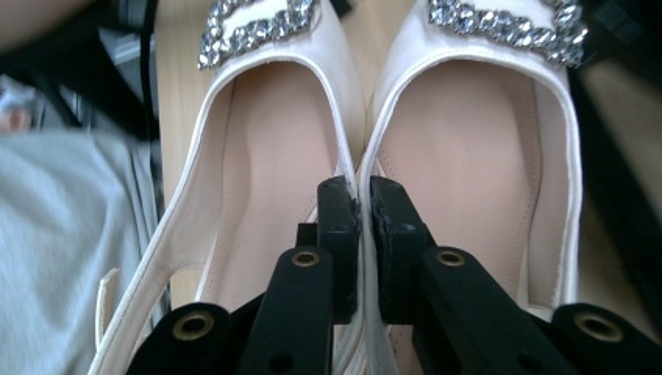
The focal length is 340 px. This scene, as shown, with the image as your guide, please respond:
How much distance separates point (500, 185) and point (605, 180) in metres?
0.144

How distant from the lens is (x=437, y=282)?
0.065 metres

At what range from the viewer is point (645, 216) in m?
0.232

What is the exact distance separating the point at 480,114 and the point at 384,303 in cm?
11.9

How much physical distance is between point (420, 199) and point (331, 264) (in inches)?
4.16

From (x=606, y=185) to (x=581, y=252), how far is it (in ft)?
0.169

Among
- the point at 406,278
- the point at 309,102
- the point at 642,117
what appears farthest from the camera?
the point at 642,117

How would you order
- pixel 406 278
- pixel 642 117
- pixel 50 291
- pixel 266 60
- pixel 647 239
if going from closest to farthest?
pixel 406 278 → pixel 266 60 → pixel 647 239 → pixel 642 117 → pixel 50 291

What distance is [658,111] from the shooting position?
256 mm

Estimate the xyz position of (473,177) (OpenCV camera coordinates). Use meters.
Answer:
(0.069, -0.005, 0.163)

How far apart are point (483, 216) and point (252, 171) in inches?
4.62

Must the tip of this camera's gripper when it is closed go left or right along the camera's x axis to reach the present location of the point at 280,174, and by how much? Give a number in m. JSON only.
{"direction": "left", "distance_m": 0.034}

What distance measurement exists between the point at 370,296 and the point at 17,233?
452 millimetres

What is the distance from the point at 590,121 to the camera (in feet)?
0.837

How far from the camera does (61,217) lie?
1.258 feet

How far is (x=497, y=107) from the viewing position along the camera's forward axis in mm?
161

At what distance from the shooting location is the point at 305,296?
0.061m

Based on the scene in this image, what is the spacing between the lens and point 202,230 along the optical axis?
16.7cm

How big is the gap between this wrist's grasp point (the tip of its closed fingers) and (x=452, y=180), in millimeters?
73

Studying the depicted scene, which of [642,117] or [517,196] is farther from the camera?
[642,117]

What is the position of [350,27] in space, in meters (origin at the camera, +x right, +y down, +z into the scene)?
(0.020, -0.160, 0.340)

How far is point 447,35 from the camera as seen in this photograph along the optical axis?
0.134 m

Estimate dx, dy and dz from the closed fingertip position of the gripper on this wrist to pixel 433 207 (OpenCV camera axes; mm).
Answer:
(41, 3, 53)

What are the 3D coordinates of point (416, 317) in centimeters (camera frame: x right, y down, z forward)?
(1.9, 3.0, 7.6)

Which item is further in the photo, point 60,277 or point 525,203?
point 60,277

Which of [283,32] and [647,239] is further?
[647,239]

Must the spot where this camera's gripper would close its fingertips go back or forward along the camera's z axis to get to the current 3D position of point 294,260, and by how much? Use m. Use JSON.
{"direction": "back", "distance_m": 0.040}
